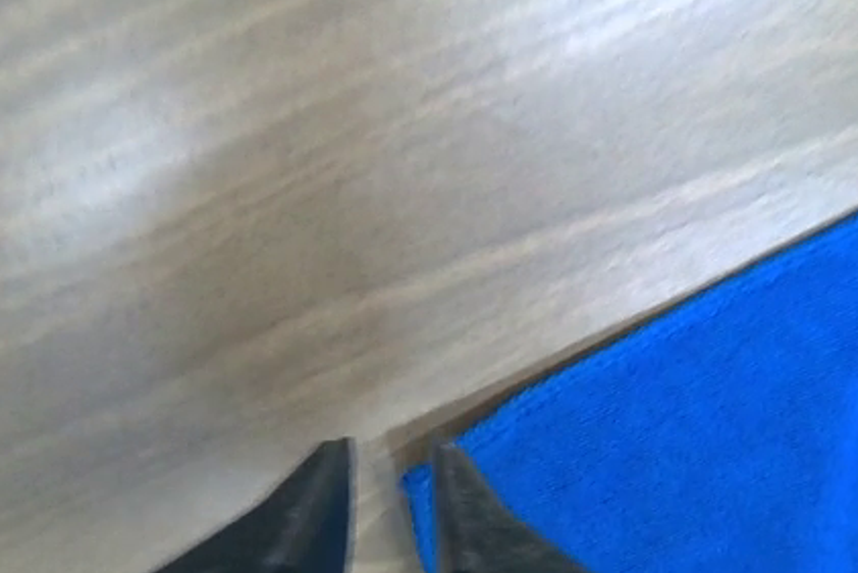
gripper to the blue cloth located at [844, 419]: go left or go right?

right

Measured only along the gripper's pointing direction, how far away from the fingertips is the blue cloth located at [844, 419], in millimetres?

43

